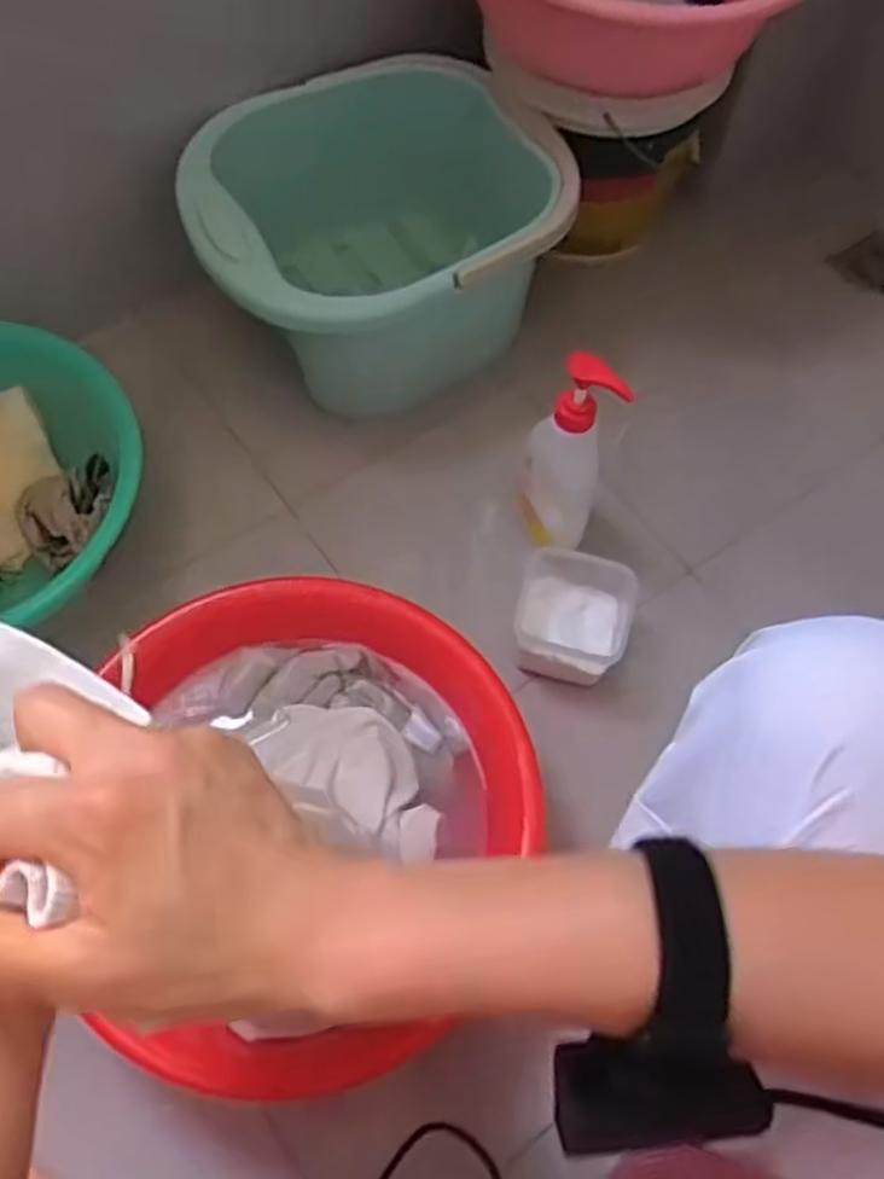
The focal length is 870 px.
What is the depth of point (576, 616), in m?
0.809
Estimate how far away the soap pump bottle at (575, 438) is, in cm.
80.8
